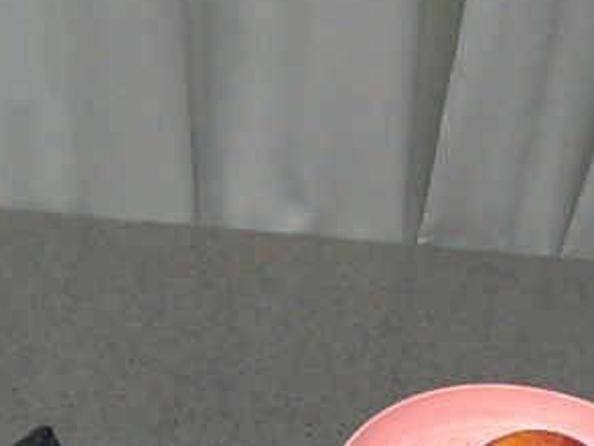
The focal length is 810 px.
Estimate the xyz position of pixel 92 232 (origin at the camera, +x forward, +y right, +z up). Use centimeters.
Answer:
(73.2, -18.3, -0.9)

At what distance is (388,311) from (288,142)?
0.174 m

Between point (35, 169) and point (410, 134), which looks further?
point (35, 169)

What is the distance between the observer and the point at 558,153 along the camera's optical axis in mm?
677

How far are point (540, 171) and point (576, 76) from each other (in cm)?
8.4

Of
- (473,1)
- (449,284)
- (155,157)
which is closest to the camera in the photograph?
(473,1)

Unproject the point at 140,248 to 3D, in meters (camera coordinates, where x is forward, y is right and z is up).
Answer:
(0.708, -0.135, -0.023)

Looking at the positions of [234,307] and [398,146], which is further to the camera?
[398,146]

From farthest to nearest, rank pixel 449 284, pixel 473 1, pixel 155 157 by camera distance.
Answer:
pixel 155 157, pixel 449 284, pixel 473 1

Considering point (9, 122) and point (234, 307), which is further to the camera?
point (9, 122)

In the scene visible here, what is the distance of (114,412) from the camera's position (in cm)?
51.7

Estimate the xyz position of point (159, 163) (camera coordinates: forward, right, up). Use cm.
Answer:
(72.5, -12.1, 5.1)

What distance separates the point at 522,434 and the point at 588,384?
0.190 m

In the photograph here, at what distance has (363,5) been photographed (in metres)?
0.633

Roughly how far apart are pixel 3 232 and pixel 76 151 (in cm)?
9.7

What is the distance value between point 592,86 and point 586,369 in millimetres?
229

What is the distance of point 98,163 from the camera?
0.733 m

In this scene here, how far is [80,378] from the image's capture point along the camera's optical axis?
549 mm

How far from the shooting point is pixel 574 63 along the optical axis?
0.642 m

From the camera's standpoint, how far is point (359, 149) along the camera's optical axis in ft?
2.268

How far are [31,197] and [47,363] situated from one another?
0.244 meters

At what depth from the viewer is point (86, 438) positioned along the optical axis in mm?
496

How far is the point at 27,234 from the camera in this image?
0.725m
